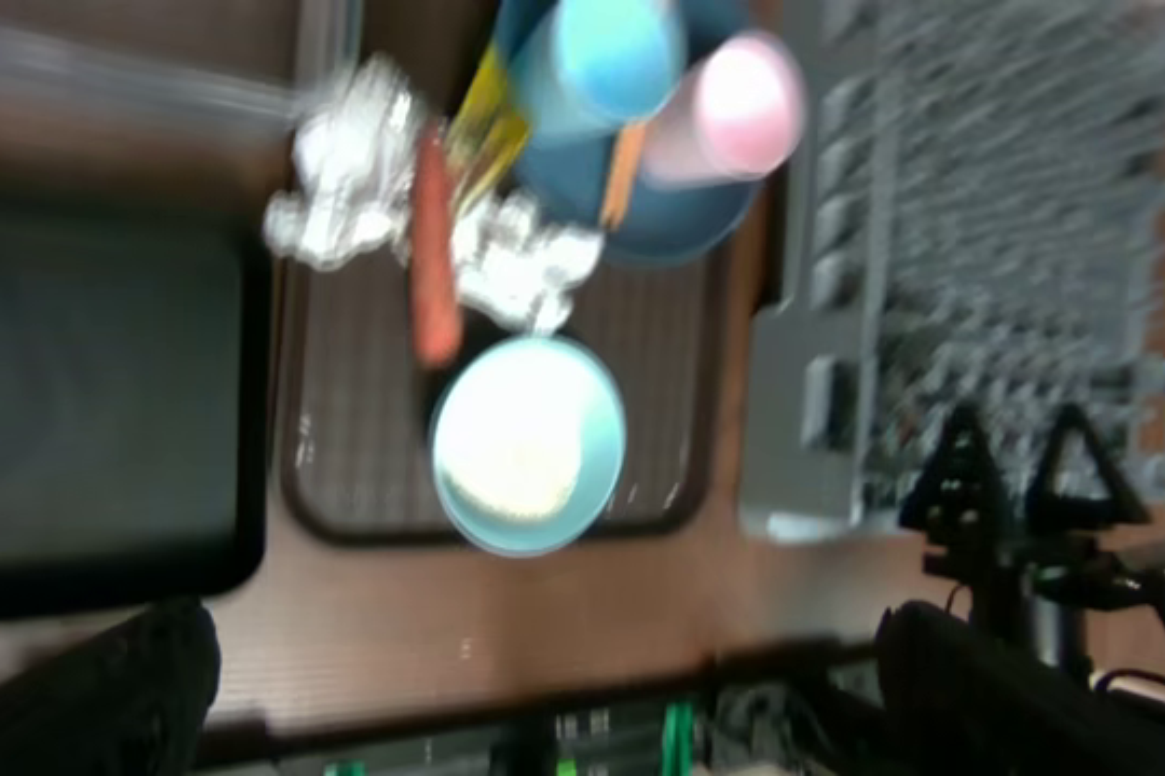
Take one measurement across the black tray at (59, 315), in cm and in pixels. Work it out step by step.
Real size: about 19.3 cm
Opposite edges: (61, 199), (61, 611)
Apparent size = 611 - 199 = 412 px
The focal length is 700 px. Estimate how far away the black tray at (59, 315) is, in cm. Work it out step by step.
Distance from the camera = focal length * real size / apparent size = 700 * 19.3 / 412 = 32.8 cm
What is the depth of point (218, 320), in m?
0.354
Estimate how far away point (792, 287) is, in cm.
50.1
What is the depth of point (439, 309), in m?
0.383
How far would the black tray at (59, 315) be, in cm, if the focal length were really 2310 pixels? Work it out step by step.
Distance from the camera = focal length * real size / apparent size = 2310 * 19.3 / 412 = 108.2 cm
